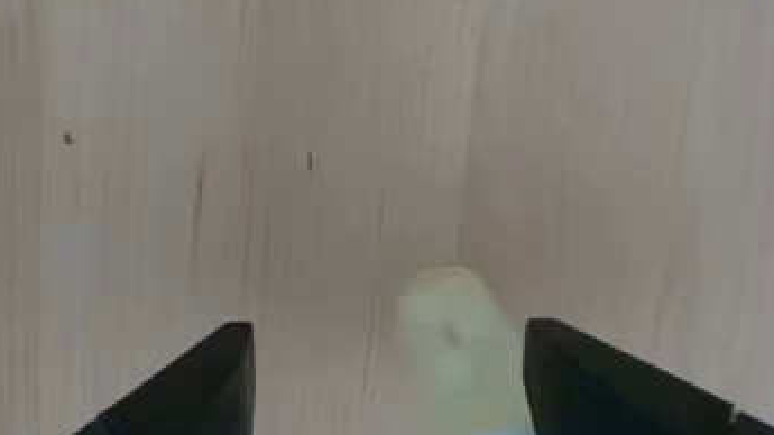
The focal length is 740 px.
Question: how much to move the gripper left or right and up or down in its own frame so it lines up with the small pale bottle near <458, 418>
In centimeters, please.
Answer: Right 2.0 cm, then down 4.3 cm

